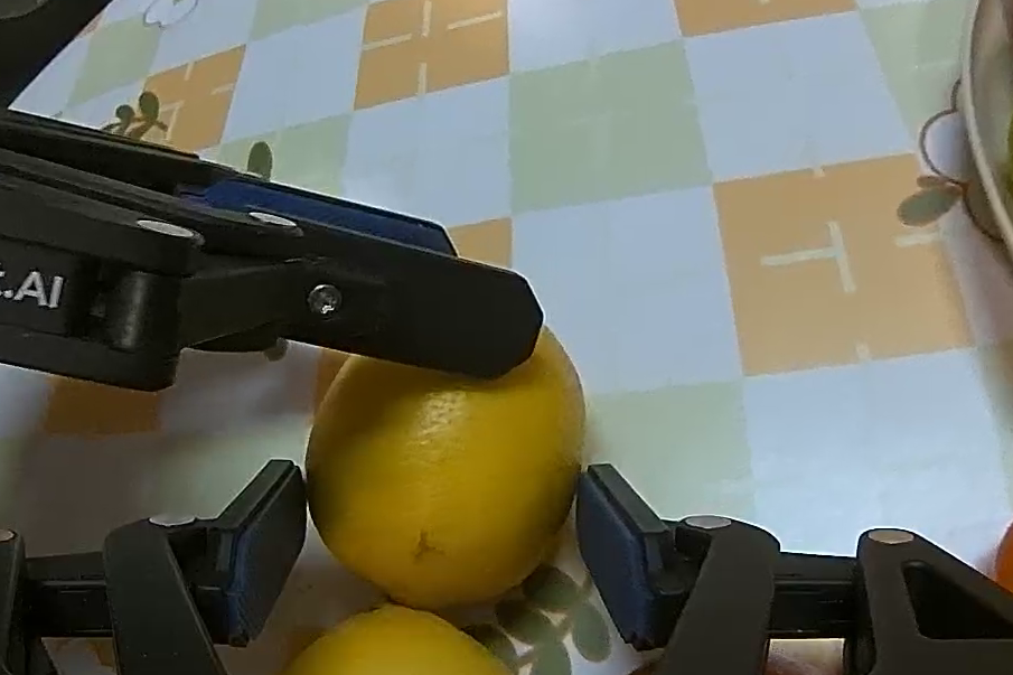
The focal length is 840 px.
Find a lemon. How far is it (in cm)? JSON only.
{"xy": [439, 484], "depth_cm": 12.6}
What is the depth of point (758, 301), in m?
0.19
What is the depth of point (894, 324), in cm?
17.0
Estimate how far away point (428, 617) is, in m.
0.13
